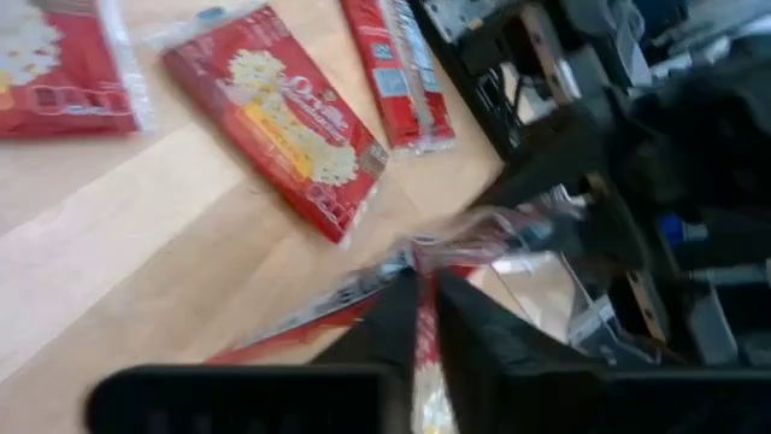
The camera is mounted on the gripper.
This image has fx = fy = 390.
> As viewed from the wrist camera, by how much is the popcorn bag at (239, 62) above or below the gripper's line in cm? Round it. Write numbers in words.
seven centimetres up
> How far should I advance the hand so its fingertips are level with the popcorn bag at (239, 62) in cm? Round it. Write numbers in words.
eighteen centimetres
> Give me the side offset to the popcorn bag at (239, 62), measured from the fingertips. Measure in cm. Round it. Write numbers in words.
eleven centimetres left
